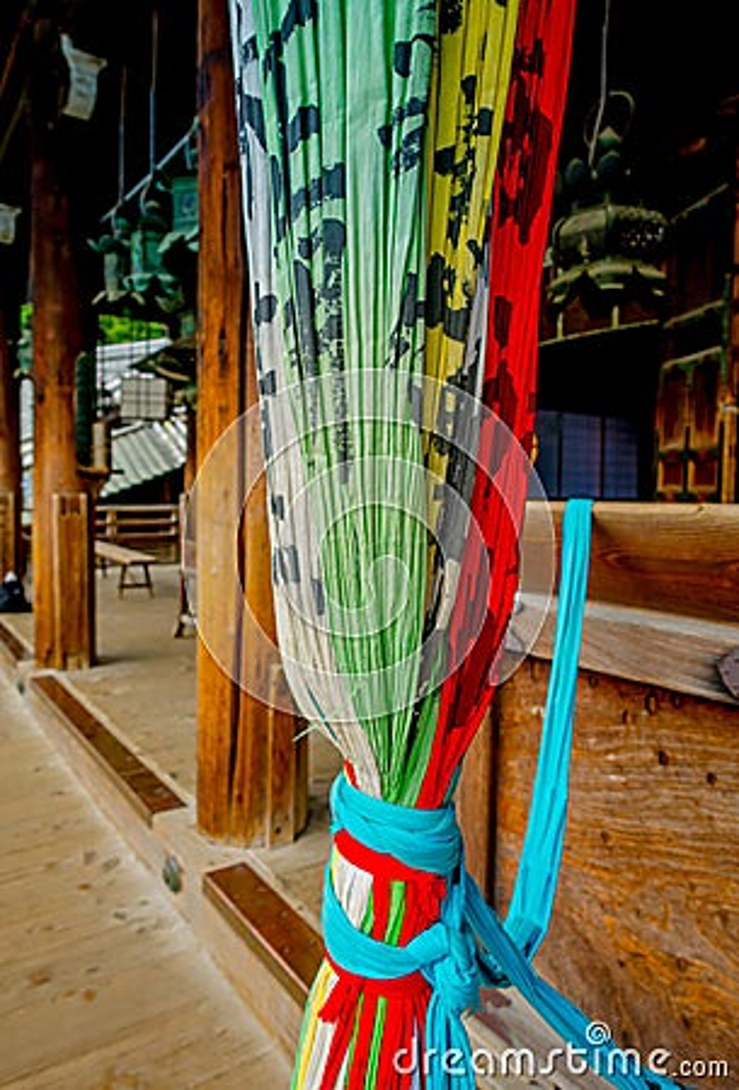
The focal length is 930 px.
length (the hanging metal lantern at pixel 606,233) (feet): 1.5
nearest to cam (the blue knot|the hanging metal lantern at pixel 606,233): blue knot
